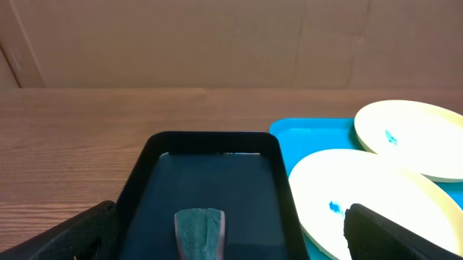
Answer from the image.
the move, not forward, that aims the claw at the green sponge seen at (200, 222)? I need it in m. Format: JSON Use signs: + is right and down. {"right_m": -0.032, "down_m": 0.116}
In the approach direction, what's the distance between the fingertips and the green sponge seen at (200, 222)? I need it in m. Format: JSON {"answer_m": 0.101}
